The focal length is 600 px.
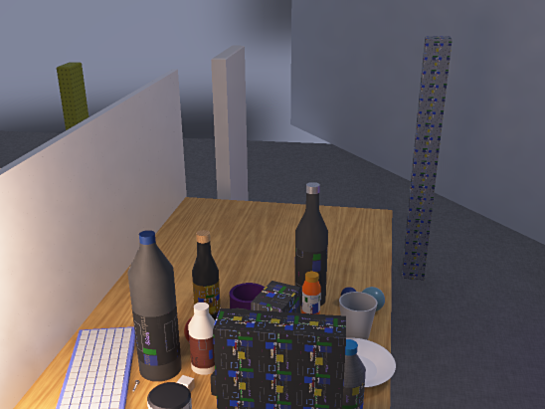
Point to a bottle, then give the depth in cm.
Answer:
(154, 311), 113.0 cm

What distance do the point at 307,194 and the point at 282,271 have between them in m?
0.323

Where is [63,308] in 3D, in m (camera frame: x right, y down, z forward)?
(-0.459, 0.229, 1.288)

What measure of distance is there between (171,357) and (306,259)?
0.396m

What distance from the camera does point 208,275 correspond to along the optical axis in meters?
1.310

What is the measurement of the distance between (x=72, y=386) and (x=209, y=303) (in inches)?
13.48

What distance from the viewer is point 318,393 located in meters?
0.860

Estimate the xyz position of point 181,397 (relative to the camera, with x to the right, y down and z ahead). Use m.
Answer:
(-0.152, 0.324, 0.992)

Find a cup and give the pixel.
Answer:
(358, 318)

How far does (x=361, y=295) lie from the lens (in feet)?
4.419

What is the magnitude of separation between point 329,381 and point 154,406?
312 millimetres

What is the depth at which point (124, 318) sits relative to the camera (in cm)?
140.2

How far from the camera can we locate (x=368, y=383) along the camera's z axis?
118.0 centimetres

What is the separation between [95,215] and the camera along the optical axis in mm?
1422

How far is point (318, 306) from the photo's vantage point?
1400 mm

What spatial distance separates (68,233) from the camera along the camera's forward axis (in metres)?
1.293
